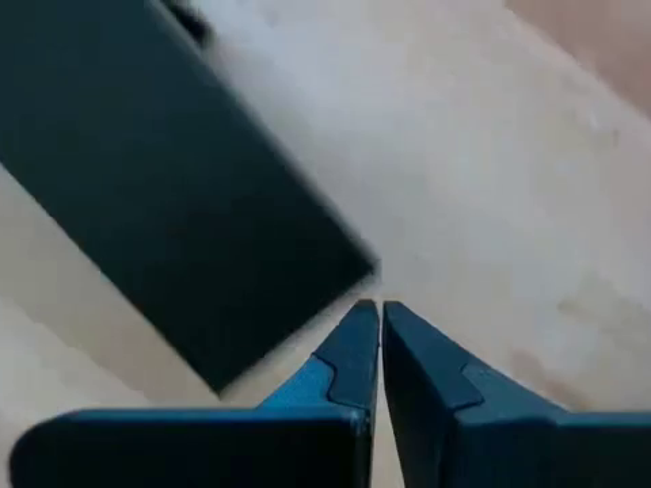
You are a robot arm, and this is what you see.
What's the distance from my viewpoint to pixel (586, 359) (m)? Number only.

0.143

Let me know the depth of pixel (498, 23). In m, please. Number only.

0.128

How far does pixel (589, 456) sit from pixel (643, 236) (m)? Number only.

0.129

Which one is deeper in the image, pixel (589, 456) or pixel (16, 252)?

pixel (16, 252)

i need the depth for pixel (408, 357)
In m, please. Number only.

0.075

